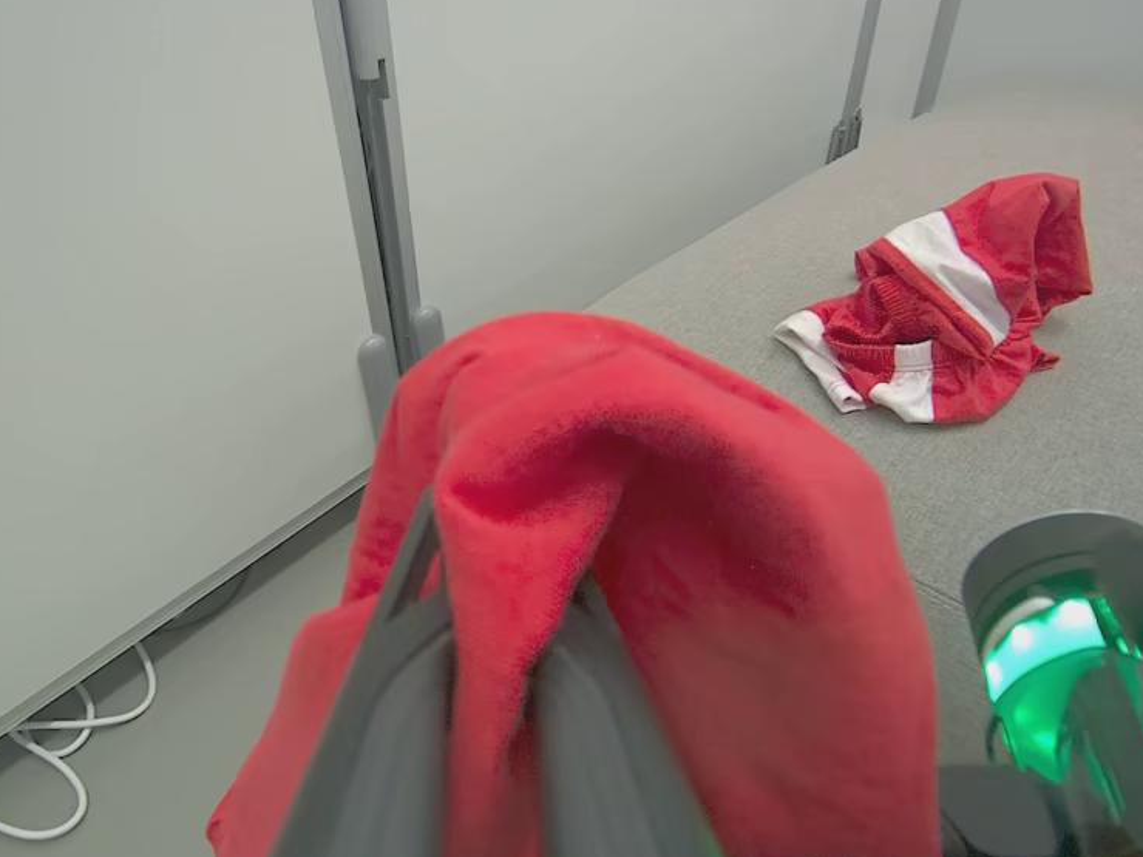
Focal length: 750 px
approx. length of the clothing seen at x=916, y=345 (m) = 0.191
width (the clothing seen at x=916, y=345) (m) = 0.117
